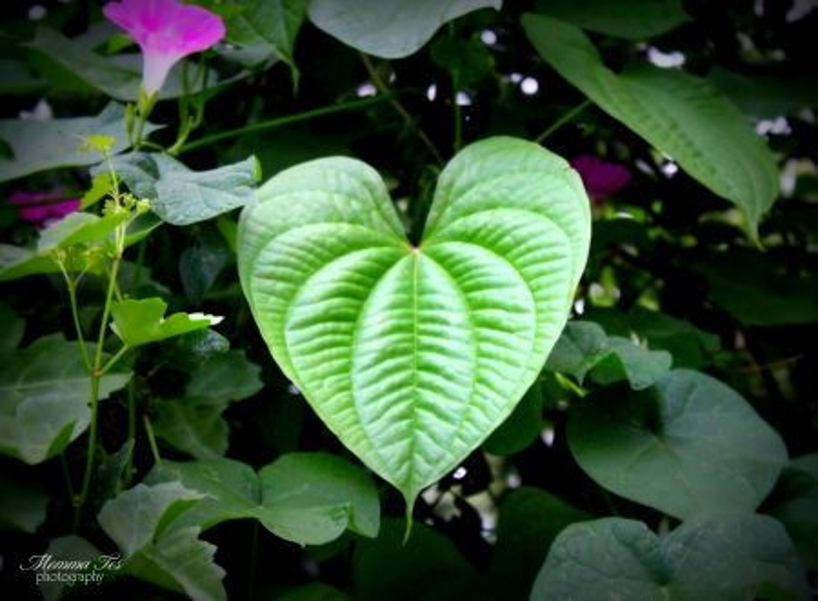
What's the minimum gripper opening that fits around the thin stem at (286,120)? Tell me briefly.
About 0.3cm.
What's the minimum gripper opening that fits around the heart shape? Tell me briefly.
About 10.8cm.
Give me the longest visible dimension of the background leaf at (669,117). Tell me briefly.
Somewhere around 11.6cm.
